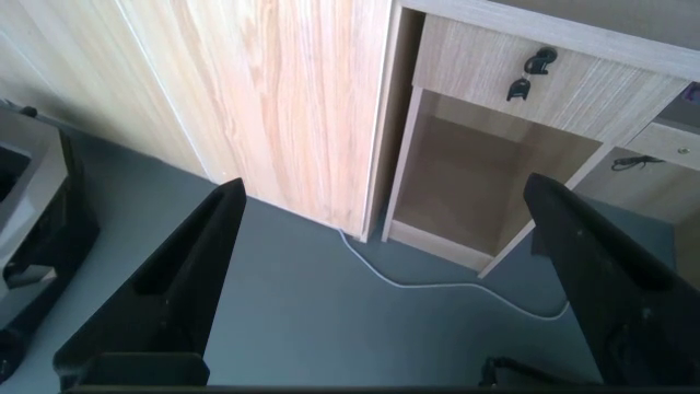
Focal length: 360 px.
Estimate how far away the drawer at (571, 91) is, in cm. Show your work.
Real size ≈ 30.2 cm
Edges: (419, 52), (655, 113)
Size in pixels = √((655 - 419)² + (113 - 52)²) = 244 px
Distance from the camera = focal length · real size / size in pixels = 360 · 30.2 / 244 = 44.6 cm
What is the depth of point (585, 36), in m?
0.382
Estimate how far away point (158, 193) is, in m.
1.112
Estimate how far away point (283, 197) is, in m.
0.907
